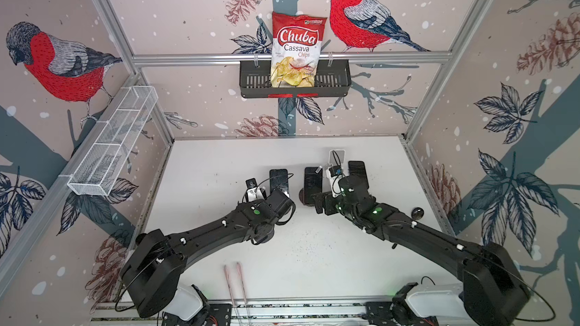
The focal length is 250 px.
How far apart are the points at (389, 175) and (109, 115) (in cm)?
108.4
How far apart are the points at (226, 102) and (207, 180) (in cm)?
35.9
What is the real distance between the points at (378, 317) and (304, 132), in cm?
81.5
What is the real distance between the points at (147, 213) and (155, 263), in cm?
63.4
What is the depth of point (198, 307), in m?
0.622
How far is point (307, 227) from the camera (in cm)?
93.6
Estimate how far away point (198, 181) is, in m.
1.081
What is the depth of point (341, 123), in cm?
123.5
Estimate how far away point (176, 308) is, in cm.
55.1
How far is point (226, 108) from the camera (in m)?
1.163
